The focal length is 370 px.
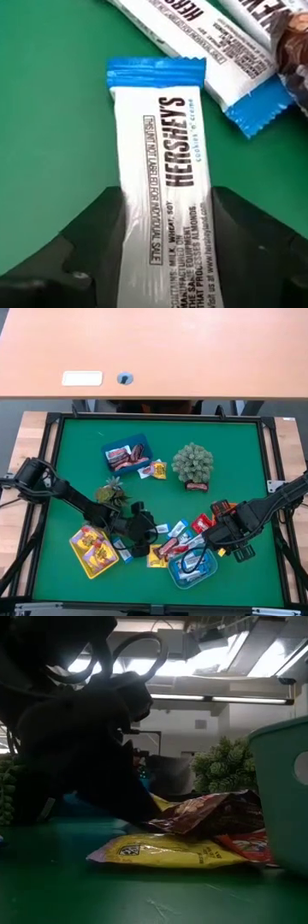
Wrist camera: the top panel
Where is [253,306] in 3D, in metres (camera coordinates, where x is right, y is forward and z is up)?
(0.019, 0.073, -0.029)

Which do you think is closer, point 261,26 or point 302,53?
point 302,53

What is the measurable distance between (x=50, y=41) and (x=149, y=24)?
0.04m

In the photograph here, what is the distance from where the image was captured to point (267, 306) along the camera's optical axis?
0.07 metres

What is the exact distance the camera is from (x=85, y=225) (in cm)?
7.8

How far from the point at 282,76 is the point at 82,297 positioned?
101 millimetres

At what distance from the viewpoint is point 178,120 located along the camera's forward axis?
0.366 ft

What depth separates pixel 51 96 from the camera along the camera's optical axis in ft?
0.41

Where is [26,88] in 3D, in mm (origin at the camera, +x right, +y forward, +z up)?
(-46, 126, 23)

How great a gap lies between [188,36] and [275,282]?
9.6 centimetres

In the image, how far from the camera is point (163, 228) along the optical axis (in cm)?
9.7

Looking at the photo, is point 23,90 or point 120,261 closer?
point 120,261

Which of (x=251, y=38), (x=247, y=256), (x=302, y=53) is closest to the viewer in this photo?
(x=247, y=256)

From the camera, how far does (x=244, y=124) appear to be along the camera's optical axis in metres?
0.12

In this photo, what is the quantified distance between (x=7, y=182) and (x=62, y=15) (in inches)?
2.90

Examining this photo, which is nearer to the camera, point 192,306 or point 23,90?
point 192,306

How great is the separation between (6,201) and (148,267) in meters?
0.05

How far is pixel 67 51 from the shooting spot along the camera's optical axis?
136 mm

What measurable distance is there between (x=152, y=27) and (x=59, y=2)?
43 millimetres

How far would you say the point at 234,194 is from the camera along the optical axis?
0.10 m

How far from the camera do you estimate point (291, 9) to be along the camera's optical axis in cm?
14.6

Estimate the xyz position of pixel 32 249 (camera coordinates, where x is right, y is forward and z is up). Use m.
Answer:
(-0.035, 0.103, -0.028)

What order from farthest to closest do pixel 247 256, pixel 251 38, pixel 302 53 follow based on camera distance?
pixel 251 38 → pixel 302 53 → pixel 247 256
